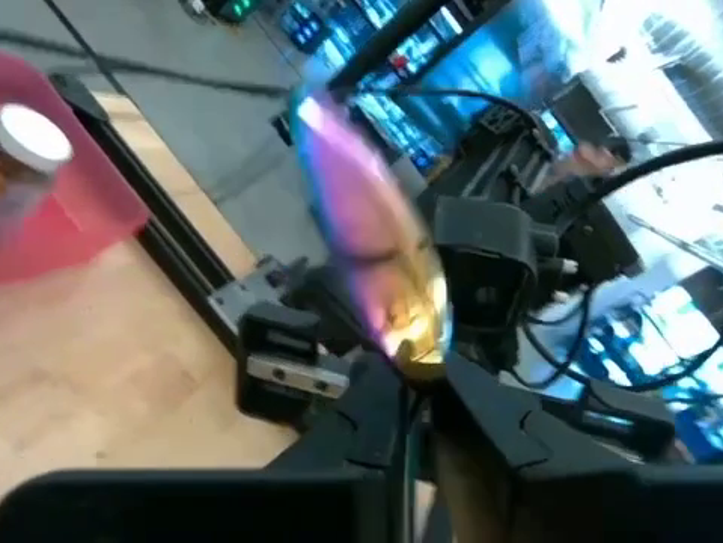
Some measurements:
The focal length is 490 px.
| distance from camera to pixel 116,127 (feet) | 2 |
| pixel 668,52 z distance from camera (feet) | 11 |
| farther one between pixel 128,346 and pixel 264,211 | pixel 264,211 |
